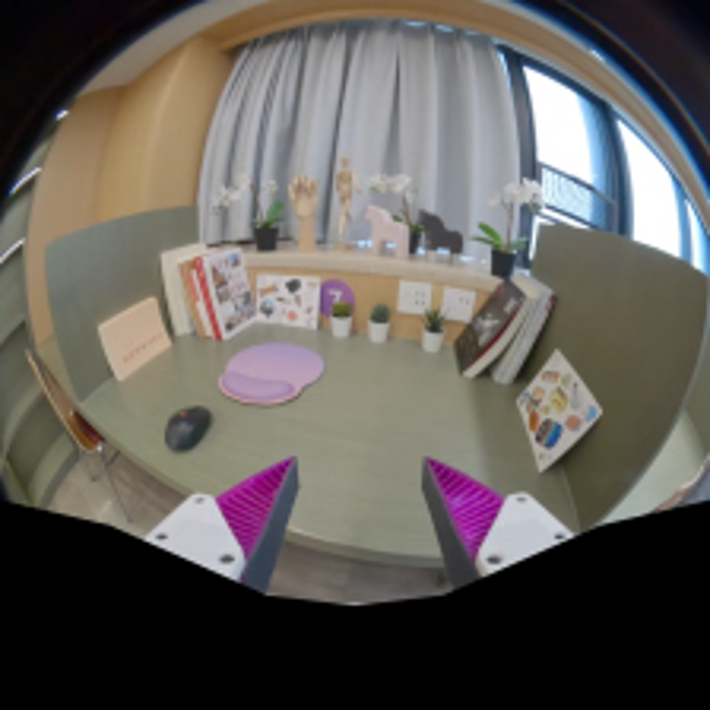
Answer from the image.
Work out how far pixel (x=191, y=172) is from pixel (x=359, y=568). In cm, please.
183.4
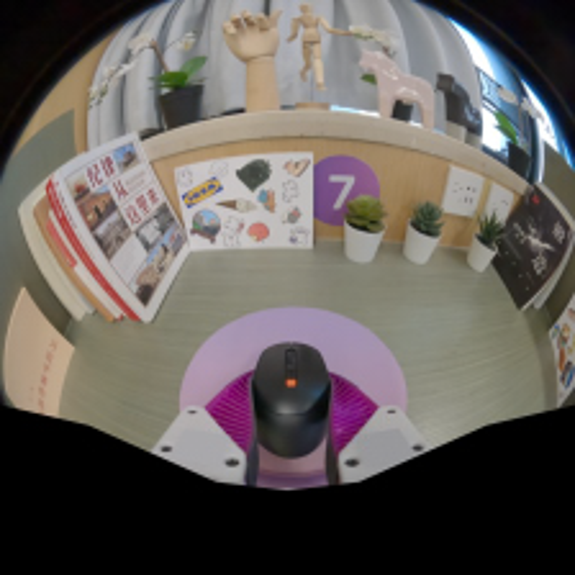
Work out how far pixel (x=424, y=381) is from pixel (x=458, y=255). In cm, please.
28.7
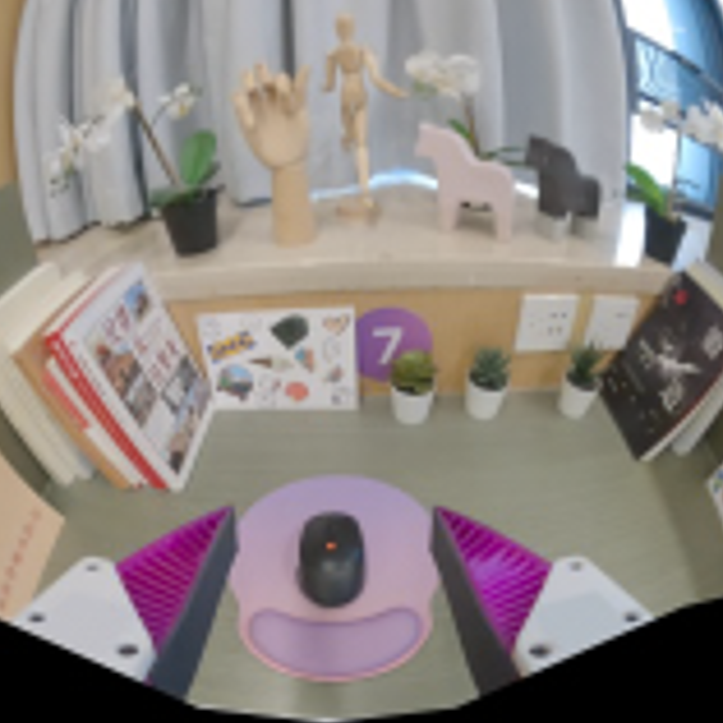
Work out how far pixel (x=472, y=29) is from pixel (x=600, y=126). In cm, please.
37.1
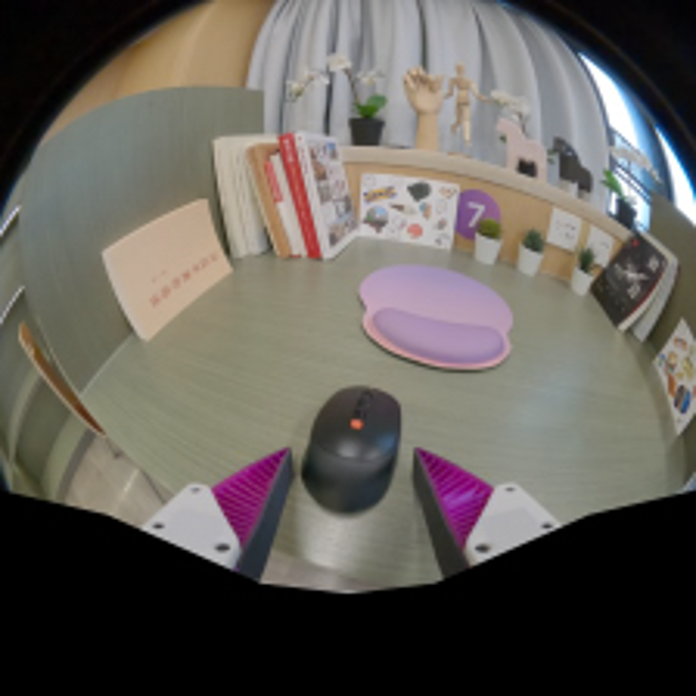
Work out how far pixel (x=358, y=256) is from pixel (x=337, y=197). In cm, please.
13.2
